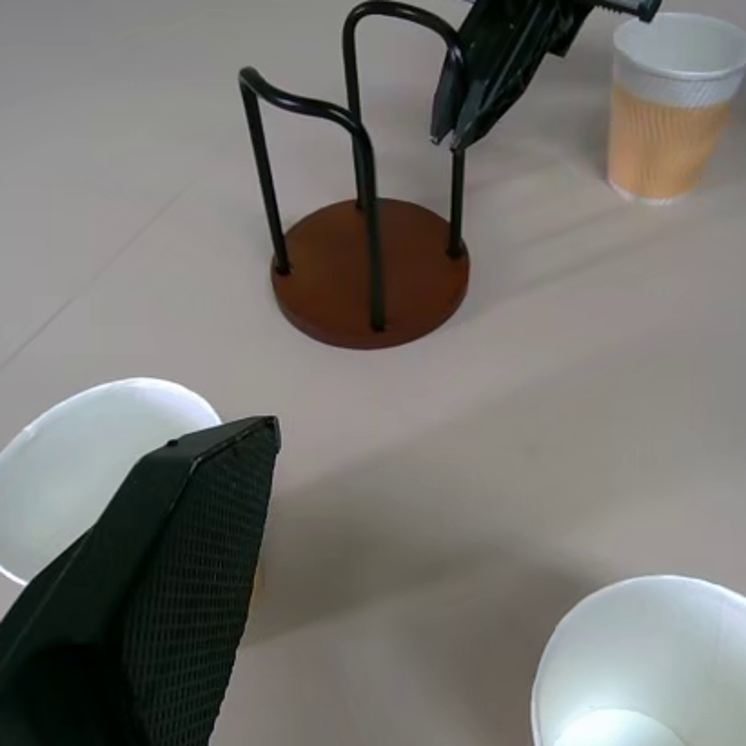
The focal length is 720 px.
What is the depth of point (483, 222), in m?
0.407
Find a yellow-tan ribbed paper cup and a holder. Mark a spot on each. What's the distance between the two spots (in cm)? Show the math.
Yellow-tan ribbed paper cup: at (667, 137), depth ≈ 37.8 cm
Holder: at (392, 300), depth ≈ 35.9 cm
Difference in the image plane ≈ 17.0 cm
Depth difference = 37.8 − 35.9 = 1.9 cm
Distance = √(difference in the image plane² + depth difference²) = √(17.0² + 1.9²) = 17.1 cm
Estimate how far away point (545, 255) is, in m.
0.389
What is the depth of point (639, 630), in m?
0.194
